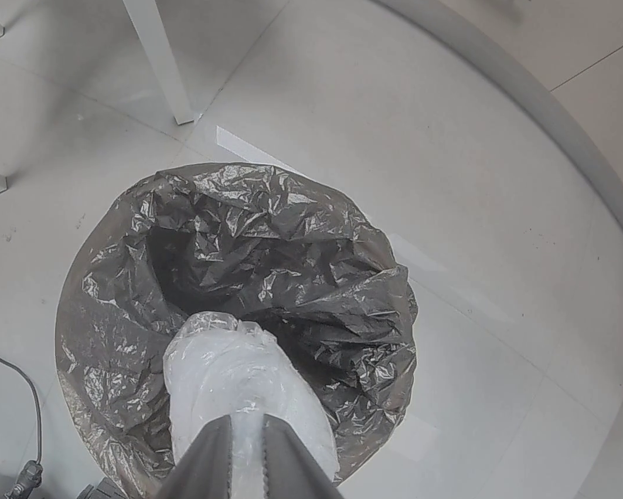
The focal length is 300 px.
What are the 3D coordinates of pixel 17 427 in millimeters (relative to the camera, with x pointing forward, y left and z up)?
(299, 471, -300)

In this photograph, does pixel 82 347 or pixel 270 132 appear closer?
pixel 82 347

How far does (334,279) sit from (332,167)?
11.63 inches

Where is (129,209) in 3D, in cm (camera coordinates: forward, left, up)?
(15.6, 10.6, 2.5)

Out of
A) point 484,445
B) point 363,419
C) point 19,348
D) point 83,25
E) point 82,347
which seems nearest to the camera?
point 82,347

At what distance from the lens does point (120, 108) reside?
390 mm

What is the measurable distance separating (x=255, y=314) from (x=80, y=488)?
486 mm

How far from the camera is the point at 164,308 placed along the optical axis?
0.164 m

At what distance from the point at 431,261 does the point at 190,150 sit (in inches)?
16.13

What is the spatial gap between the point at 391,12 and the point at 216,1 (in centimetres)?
33.9

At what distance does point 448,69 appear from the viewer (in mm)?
539

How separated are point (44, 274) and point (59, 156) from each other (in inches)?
7.48

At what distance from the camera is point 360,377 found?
194mm

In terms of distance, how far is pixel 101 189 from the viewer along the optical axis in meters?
0.374

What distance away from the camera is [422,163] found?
1.643 feet

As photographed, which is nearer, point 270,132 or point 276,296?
point 276,296

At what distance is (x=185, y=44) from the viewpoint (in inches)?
16.73

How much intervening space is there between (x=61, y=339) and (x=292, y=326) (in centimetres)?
17.1

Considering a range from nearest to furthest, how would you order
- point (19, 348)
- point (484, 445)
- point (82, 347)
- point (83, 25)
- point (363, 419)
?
point (82, 347) → point (363, 419) → point (19, 348) → point (83, 25) → point (484, 445)

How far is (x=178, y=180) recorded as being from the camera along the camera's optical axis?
170mm

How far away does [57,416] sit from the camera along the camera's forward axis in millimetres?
324

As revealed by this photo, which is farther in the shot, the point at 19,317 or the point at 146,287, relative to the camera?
the point at 19,317

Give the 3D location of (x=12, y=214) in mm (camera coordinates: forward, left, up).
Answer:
(330, 465, 64)
